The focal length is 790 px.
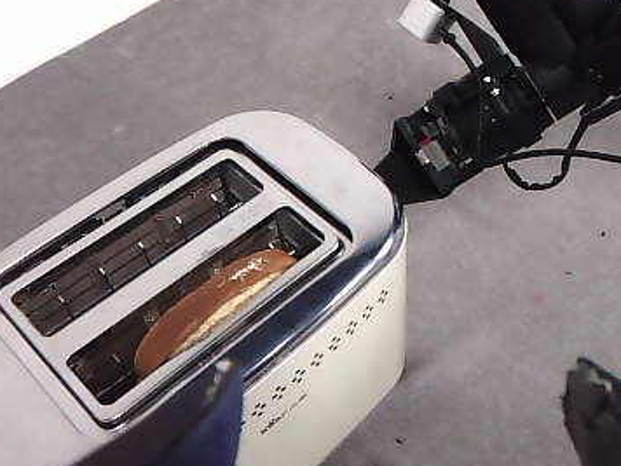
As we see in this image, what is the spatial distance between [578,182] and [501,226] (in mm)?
88

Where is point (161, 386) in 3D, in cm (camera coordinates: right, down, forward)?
(-7.0, 7.3, 38.8)

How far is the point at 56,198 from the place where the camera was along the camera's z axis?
713 millimetres

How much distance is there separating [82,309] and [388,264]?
17.0 centimetres

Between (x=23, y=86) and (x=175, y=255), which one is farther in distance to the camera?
(x=23, y=86)

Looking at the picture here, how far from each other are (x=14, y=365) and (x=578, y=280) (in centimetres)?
41.6

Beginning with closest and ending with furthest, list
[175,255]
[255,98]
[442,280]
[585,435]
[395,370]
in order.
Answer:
1. [585,435]
2. [175,255]
3. [395,370]
4. [442,280]
5. [255,98]

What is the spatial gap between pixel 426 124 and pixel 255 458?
0.267 meters

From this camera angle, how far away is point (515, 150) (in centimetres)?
58.4

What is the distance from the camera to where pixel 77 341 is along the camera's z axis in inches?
16.17

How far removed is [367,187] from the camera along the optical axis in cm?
45.5

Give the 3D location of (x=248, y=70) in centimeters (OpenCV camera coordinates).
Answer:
(-6.1, -16.1, 79.9)

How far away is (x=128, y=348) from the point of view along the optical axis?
41.8 centimetres

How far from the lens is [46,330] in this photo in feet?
1.417

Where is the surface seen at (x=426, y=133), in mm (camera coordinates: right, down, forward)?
(85, -73, 574)

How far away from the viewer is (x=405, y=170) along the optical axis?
599 millimetres

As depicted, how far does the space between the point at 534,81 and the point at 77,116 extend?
17.47 inches

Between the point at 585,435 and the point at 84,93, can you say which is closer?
the point at 585,435

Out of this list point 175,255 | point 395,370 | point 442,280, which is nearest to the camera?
point 175,255

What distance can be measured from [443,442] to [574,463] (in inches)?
3.57

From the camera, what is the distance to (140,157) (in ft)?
2.410

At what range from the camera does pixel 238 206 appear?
49.2 centimetres

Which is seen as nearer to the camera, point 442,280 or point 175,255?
point 175,255
